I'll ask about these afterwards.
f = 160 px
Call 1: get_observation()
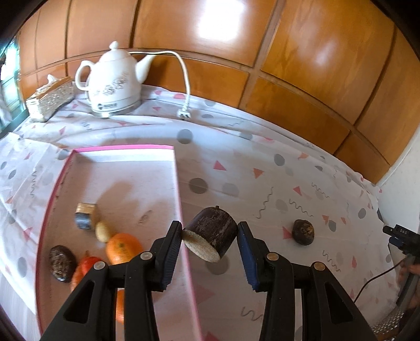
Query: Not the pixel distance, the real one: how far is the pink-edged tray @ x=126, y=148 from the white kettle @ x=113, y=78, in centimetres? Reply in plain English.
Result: Straight line: 20.5 cm.
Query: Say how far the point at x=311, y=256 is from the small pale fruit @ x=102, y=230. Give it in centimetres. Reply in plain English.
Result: 31.3 cm
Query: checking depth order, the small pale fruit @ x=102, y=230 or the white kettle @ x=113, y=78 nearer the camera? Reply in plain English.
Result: That would be the small pale fruit.
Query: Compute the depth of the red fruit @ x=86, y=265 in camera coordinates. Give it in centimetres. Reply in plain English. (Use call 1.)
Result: Close to 11.4 cm.
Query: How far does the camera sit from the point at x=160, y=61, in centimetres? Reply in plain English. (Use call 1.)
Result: About 35.5 cm.
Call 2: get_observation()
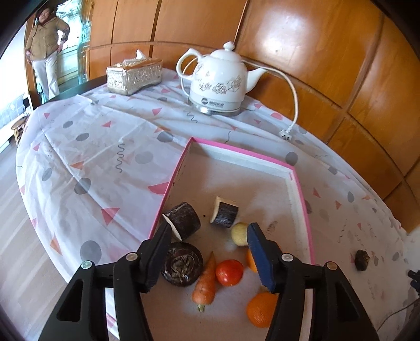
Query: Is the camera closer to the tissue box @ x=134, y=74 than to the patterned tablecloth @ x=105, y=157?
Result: No
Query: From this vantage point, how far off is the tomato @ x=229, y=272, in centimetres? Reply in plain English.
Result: About 13.4 cm from the camera.
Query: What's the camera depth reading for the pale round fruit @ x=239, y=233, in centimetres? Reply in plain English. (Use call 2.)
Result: Its depth is about 16.8 cm.
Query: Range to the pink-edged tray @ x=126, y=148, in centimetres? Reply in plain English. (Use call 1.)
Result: Approximately 23.3 cm.
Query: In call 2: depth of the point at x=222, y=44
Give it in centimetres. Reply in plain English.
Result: Close to 37.9 cm.
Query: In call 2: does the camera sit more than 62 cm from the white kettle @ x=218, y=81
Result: No
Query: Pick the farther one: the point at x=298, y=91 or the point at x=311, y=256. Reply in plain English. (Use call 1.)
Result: Probably the point at x=298, y=91.
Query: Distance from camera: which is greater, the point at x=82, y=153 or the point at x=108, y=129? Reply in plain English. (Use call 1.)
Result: That would be the point at x=108, y=129.
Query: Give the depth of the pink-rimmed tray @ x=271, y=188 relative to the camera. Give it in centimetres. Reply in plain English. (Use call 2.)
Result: The pink-rimmed tray @ x=271, y=188 sits about 25.1 cm away.
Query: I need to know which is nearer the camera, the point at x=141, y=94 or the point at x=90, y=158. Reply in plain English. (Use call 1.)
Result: Pretty sure it's the point at x=90, y=158.
